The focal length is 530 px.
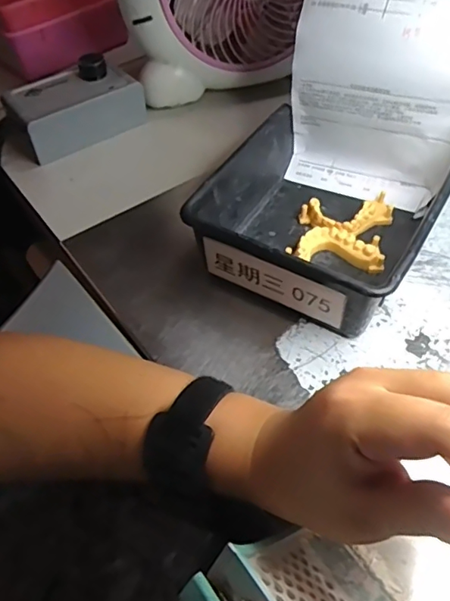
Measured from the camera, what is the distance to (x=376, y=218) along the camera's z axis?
0.453m

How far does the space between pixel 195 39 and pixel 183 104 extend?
0.231 feet

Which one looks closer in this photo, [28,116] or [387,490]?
[387,490]

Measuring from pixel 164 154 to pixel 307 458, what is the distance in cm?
41.0

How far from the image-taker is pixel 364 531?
0.759 feet

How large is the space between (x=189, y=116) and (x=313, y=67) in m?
0.194

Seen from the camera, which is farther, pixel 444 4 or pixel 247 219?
pixel 247 219

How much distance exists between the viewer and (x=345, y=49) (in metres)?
0.411

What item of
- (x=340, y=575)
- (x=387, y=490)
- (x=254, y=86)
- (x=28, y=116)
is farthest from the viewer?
(x=254, y=86)

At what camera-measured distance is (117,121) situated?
0.570 m

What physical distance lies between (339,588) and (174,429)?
0.116m

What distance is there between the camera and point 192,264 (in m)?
0.436

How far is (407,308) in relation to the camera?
40.2 cm

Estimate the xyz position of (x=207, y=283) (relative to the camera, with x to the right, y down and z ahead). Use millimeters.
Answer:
(-14, -14, 421)

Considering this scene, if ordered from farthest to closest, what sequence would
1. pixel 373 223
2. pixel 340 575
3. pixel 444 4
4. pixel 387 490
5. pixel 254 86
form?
pixel 254 86 → pixel 373 223 → pixel 444 4 → pixel 340 575 → pixel 387 490

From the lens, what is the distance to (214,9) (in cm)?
54.3

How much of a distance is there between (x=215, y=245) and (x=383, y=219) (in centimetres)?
15.9

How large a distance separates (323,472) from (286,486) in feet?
0.076

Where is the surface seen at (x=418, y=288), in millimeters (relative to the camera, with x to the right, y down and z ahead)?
(152, -10, 415)

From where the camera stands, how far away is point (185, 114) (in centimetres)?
59.3

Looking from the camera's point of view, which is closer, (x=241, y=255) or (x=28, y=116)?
(x=241, y=255)

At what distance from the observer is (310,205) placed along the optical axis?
45.2 centimetres

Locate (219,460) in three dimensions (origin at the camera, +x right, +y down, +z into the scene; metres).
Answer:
(-0.003, 0.082, 0.272)
